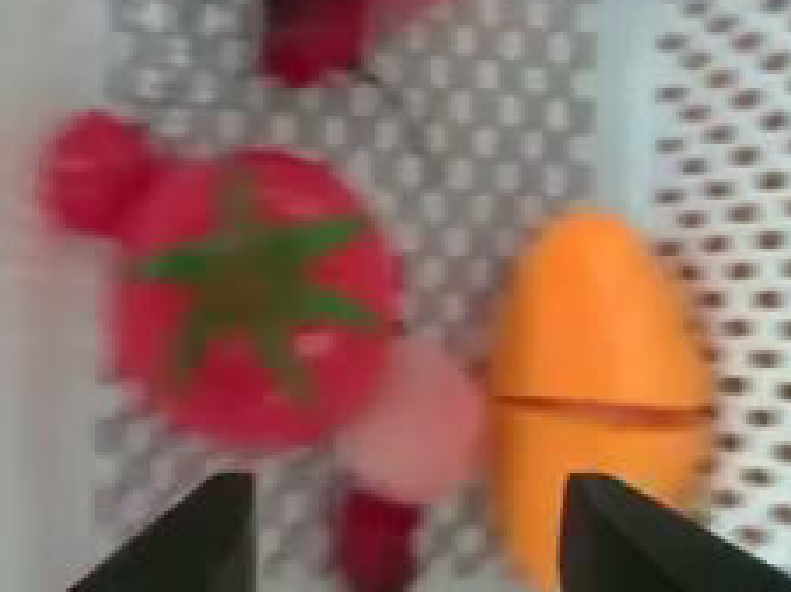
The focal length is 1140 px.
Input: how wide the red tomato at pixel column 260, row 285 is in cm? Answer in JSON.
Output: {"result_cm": 4.8}
